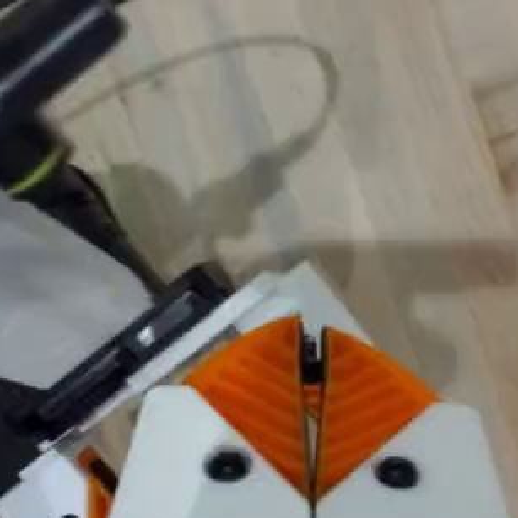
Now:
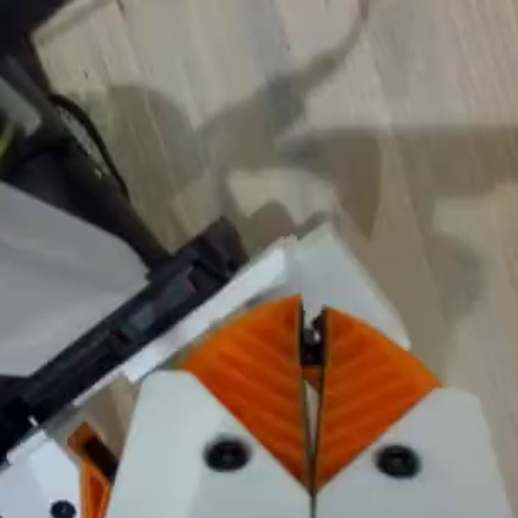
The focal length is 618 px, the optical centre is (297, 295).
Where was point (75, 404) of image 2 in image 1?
[81, 430]
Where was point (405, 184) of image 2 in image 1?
[376, 246]
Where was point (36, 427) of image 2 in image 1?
[47, 448]
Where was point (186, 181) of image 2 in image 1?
[178, 248]
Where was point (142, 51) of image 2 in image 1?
[140, 136]
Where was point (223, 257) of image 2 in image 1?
[216, 284]
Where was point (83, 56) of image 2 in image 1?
[88, 142]
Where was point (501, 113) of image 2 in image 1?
[456, 183]
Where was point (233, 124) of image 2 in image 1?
[221, 197]
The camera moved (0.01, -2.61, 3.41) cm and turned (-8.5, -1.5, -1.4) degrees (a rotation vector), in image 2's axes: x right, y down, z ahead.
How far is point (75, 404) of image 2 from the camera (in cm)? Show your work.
Same point in image 1: (81, 430)
Lens distortion: small
With the camera's turn undone = (81, 430) rotated by (8.5, 1.5, 1.4) degrees = (101, 331)
Parallax in y = 331 - 404 = -73 px
Pixels from centre = 331 - 295 = 36 px
Depth = (focal length · move down - pixels from centre · move ahead) / parallax = (618 · (-2.61) - 36 · 3.41) / (-73) = (-1612.98 - 122.76) / (-73) = -1735.74 / (-73) = 23.8 cm
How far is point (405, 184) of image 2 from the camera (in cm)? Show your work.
Same point in image 1: (376, 246)
Lens distortion: small
With the camera's turn undone = (376, 246) rotated by (8.5, 1.5, 1.4) degrees = (397, 154)
Parallax in y = 154 - 184 = -30 px
Pixels from centre = 154 - 295 = -141 px
Depth = (focal length · move down - pixels from centre · move ahead) / parallax = (618 · (-2.61) - (-141) · 3.41) / (-30) = (-1612.98 - (-480.81)) / (-30) = -1132.17 / (-30) = 37.7 cm
